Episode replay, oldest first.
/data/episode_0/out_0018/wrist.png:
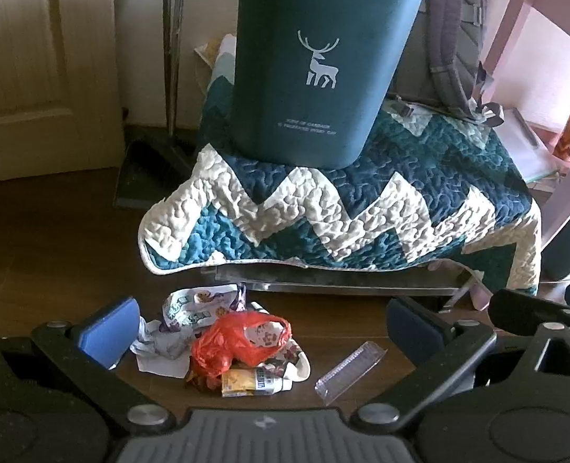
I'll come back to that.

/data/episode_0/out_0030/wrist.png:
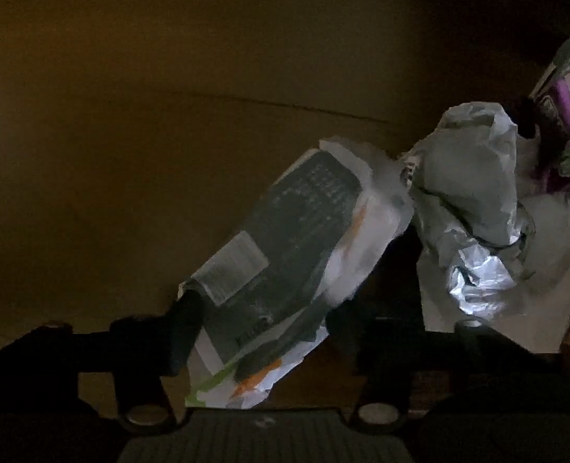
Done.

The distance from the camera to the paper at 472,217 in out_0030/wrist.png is 140 mm.
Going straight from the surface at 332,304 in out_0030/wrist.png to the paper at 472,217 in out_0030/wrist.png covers 72 mm.
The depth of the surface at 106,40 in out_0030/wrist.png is 190 mm.
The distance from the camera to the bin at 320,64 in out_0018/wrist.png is 430 mm.
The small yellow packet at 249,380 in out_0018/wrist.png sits 688 mm from the camera.
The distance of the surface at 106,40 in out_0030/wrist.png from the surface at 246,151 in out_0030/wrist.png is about 108 mm.
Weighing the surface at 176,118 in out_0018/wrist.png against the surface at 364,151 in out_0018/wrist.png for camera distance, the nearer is the surface at 364,151 in out_0018/wrist.png.
